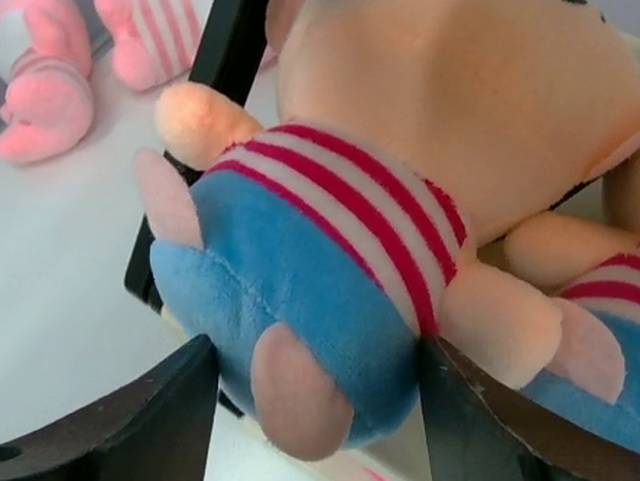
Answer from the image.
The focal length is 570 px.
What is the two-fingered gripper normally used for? It is used to grasp and hold objects so they can be picked up and moved.
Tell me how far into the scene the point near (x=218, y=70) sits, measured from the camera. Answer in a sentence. The depth is 20.0cm.
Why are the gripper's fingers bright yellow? The gripper's fingers are not yellow; they are dark, close to black.
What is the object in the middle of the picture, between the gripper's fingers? It is a plush stuffed toy.
